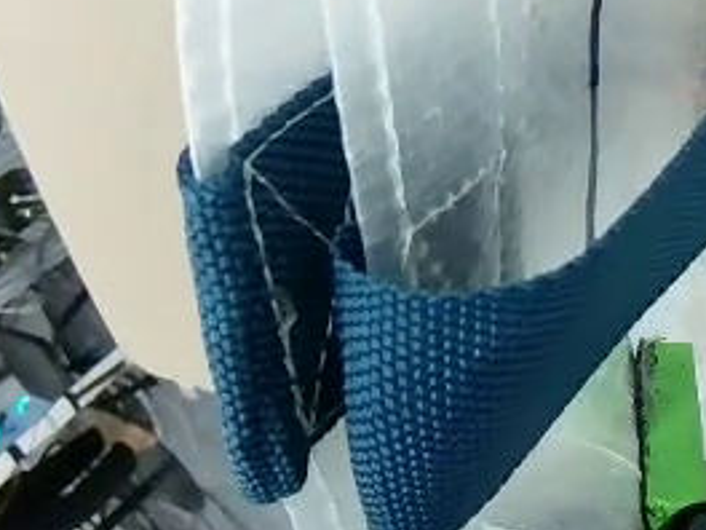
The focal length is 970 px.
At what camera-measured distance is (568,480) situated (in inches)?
4.47

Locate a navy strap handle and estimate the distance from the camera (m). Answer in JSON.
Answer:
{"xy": [488, 373], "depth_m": 0.096}

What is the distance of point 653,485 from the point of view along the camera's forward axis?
11.2 cm

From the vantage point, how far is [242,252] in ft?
0.346

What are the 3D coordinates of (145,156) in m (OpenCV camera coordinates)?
(-0.127, -0.064, 0.581)

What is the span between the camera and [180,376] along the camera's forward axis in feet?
2.268

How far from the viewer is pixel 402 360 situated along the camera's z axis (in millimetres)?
95

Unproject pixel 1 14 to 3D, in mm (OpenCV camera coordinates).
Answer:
(-243, -161, 615)

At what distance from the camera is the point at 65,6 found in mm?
562

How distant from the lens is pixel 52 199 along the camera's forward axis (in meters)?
0.684

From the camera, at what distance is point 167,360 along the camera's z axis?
0.690 metres

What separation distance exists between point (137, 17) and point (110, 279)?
0.221m
